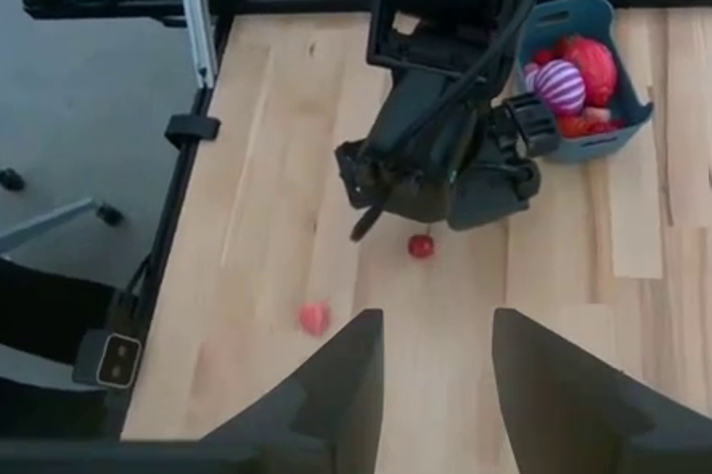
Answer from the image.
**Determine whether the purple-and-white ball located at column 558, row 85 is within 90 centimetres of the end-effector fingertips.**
yep

